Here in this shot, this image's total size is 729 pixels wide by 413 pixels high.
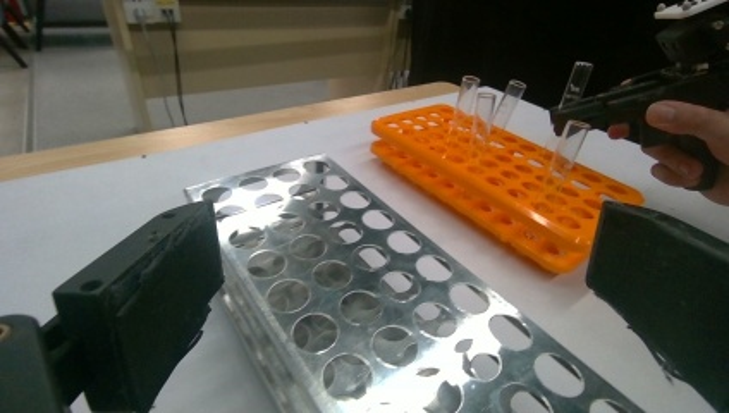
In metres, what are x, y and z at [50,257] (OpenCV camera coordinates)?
(-0.227, 0.037, 0.268)

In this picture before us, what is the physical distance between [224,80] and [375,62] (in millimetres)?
769

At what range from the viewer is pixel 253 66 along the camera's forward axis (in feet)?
5.22

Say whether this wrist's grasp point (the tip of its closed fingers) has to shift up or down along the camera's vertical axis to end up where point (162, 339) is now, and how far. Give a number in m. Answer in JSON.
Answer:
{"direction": "down", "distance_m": 0.022}

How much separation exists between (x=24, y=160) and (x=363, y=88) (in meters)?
1.76

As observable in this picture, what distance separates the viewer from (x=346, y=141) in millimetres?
469

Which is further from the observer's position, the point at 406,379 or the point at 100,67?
the point at 100,67

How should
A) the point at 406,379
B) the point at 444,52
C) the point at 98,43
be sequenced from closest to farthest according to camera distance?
the point at 406,379, the point at 444,52, the point at 98,43

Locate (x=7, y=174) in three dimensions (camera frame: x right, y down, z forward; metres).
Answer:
(-0.363, -0.032, 0.377)

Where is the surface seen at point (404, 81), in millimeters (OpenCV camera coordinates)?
(191, -588, 1757)

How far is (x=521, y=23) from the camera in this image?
4.135 feet

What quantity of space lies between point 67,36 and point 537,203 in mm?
4412

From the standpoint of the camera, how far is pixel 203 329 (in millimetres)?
229

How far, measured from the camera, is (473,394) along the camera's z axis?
13.7cm

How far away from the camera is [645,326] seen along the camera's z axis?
7.9cm

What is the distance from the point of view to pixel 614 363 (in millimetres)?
238

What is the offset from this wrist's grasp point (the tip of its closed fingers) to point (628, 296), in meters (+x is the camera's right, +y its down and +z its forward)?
(0.049, 0.018, -0.029)

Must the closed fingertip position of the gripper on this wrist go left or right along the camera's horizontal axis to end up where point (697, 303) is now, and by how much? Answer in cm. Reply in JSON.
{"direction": "right", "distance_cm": 5.2}

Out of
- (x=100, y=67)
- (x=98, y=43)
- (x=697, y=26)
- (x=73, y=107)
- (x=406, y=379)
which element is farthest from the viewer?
(x=98, y=43)

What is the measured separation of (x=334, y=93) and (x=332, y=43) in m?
0.60

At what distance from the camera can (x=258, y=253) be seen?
0.614 ft

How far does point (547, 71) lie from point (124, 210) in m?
1.29

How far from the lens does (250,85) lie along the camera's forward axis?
162.4cm

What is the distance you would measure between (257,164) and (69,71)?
3.07 meters

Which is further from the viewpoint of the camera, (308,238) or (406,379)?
(308,238)

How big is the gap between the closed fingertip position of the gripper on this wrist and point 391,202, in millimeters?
257

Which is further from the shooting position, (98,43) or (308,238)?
(98,43)
